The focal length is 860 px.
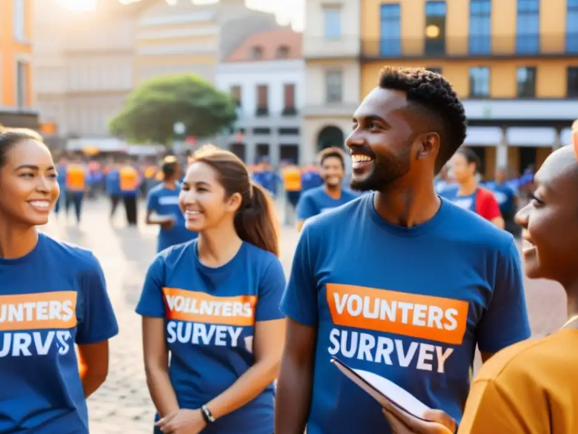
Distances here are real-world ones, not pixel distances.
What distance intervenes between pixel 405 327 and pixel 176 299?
1.34 m

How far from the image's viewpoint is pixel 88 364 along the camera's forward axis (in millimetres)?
3394

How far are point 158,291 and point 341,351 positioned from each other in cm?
127

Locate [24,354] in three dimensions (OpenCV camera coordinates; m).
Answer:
(-0.92, 0.47, 2.97)

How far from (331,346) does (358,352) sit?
0.31 feet

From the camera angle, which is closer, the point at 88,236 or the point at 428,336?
the point at 428,336

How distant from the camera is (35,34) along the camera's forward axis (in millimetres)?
66648

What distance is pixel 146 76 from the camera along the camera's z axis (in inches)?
2370

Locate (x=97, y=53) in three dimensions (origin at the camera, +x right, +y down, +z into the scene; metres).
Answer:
(-13.89, -11.86, 62.60)

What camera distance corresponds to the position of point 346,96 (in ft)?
142

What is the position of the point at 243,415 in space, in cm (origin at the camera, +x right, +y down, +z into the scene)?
(-18, 79, 343)

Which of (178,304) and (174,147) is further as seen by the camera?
(174,147)

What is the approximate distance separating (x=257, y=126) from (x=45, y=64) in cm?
2067

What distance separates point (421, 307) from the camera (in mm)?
2412

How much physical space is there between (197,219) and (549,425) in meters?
2.42

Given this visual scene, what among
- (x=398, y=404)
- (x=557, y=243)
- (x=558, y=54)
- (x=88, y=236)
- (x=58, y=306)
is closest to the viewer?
(x=557, y=243)

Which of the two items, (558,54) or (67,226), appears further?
(558,54)

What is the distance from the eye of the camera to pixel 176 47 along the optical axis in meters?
58.2

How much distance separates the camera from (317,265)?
257 centimetres

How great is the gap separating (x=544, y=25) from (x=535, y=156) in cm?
617

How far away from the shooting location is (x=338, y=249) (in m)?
2.53

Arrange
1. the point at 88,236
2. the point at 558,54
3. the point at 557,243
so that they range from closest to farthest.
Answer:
1. the point at 557,243
2. the point at 88,236
3. the point at 558,54

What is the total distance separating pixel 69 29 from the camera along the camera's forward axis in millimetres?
64377
